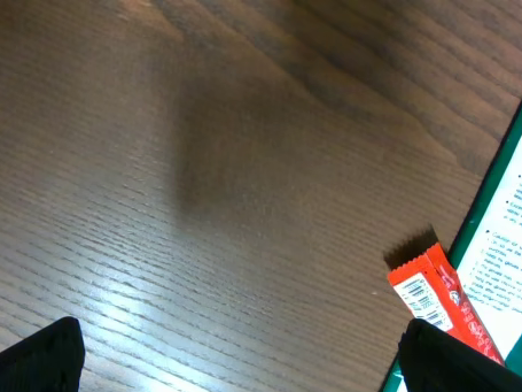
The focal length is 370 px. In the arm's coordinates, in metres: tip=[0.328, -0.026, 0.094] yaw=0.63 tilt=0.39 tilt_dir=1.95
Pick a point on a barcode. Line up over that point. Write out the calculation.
Barcode: pixel (415, 292)
Spot straight below the gripper: (217, 255)
Error right in the image ~ 0.103 m
Error up in the image ~ -0.017 m
Image right, in the arm's axes = (cos(yaw), sin(yaw)) = (cos(0.63), sin(0.63)) = (0.808, 0.589)
Image up, in the arm's axes = (-sin(yaw), cos(yaw)) = (-0.589, 0.808)
Move = error right * image right + error up * image up = 0.103 * (0.808, 0.589) + (-0.017) * (-0.589, 0.808) = (0.093, 0.047) m
Target = tip + move = (0.328, -0.026) + (0.093, 0.047) = (0.421, 0.021) m
Length of the move = sqrt(0.093**2 + 0.047**2) = 0.104 m
Lined up before moving (within 0.02 m)? 0.104 >= 0.02, so no
